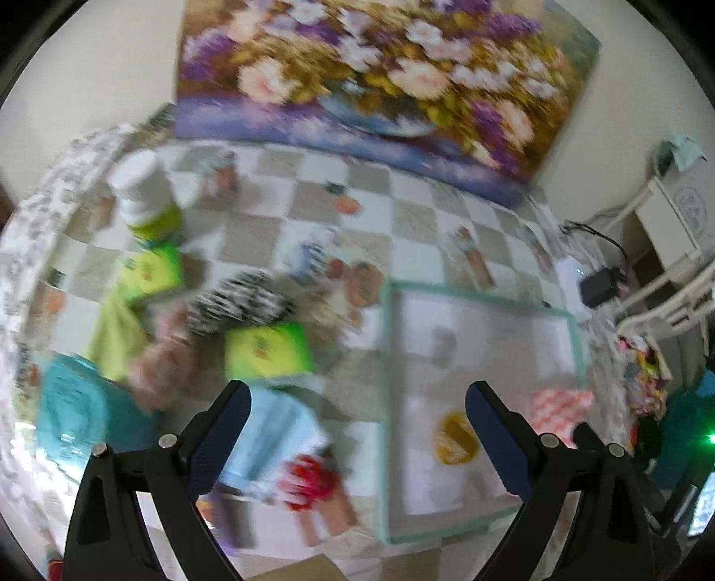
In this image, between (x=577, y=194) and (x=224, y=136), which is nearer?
(x=224, y=136)

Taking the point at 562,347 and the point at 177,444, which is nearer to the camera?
the point at 177,444

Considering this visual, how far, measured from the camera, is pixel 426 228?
327 millimetres

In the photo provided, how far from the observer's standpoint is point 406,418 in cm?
22.7

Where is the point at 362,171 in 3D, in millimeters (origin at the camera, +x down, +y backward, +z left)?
(-189, -349, -8)

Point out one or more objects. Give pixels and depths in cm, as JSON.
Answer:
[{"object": "green-rimmed tray", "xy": [388, 402], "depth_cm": 22.9}]

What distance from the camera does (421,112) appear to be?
30.2 centimetres

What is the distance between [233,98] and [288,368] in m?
0.370

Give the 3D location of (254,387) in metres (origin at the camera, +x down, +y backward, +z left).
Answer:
(0.062, -0.198, 0.079)

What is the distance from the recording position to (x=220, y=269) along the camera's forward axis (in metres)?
0.245

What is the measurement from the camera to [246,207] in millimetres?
281

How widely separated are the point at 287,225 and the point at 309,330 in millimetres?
120

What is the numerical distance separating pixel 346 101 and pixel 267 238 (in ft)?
0.722

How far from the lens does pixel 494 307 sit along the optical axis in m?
0.296

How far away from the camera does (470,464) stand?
0.724 feet

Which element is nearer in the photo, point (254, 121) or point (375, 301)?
point (375, 301)

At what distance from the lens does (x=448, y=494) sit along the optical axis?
0.204 meters

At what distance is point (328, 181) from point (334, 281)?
14.6cm
